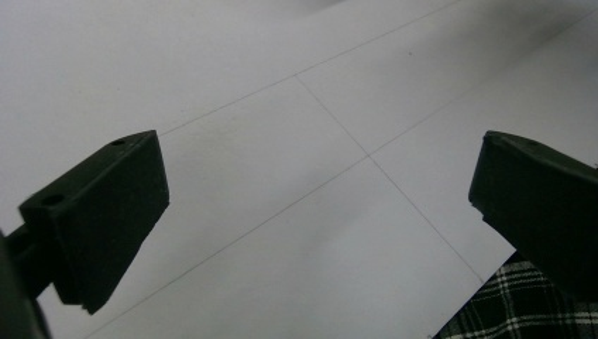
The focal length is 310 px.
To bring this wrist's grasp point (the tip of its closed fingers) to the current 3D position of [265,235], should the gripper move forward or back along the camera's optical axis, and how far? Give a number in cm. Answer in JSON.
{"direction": "forward", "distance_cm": 8.1}

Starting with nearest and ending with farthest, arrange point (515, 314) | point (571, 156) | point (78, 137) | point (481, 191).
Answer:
point (481, 191) < point (515, 314) < point (78, 137) < point (571, 156)

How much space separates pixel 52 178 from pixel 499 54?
1.264ft

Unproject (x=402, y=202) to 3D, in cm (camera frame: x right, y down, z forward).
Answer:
(7.1, 2.2, 20.9)

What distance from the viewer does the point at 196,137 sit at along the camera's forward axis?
0.217 meters

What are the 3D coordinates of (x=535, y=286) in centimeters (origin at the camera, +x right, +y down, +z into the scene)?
(14.5, 7.1, 18.6)

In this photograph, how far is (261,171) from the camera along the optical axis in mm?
209

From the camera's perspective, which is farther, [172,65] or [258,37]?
[258,37]

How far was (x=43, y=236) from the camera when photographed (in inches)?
2.11

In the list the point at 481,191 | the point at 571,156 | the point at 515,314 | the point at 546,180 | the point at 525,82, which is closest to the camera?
the point at 546,180

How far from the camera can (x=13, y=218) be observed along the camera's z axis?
0.177 m

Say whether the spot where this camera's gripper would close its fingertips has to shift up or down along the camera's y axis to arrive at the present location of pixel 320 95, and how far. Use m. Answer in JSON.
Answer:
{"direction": "up", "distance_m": 0.055}

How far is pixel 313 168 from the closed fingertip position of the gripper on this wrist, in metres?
0.107

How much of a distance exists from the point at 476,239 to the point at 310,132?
134 millimetres

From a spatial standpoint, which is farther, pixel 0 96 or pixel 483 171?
pixel 0 96

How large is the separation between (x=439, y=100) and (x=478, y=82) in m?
0.050

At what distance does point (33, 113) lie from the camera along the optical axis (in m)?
0.211

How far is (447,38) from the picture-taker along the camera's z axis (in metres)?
0.299

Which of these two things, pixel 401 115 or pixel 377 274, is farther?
pixel 401 115

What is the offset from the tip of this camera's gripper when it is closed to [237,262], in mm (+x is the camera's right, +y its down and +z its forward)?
(-41, 59, 72)

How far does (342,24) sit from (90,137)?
23.4cm

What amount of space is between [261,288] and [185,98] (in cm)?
15.0

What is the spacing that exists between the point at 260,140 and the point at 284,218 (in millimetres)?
61

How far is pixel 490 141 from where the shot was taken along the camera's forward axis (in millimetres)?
86

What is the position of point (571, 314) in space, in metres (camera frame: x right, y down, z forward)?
(0.160, 0.085, 0.179)

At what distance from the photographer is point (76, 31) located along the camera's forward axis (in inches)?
9.94

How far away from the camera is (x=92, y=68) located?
0.236m
